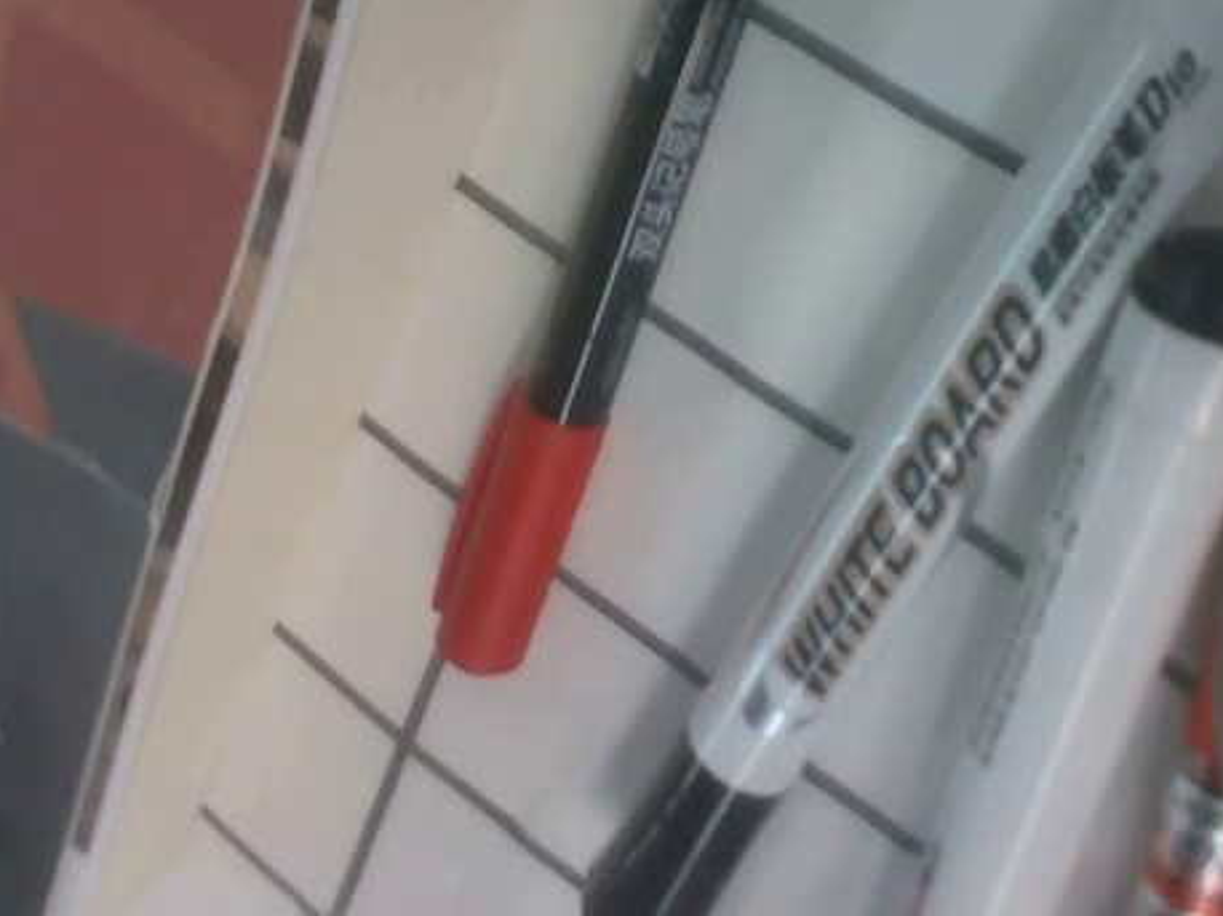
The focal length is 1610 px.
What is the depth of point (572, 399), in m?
0.197
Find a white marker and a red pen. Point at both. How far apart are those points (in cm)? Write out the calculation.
White marker: pixel (1176, 73), depth ~ 15.1 cm
Red pen: pixel (540, 449), depth ~ 19.9 cm
Offset across the image ~ 7.8 cm
Depth offset = 19.9 - 15.1 = 4.8 cm
Total distance = sqrt(offset across the image**2 + depth offset**2) = sqrt(7.8**2 + 4.8**2) = 9.2 cm
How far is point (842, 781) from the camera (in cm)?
19.9
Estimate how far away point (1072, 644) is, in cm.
16.6
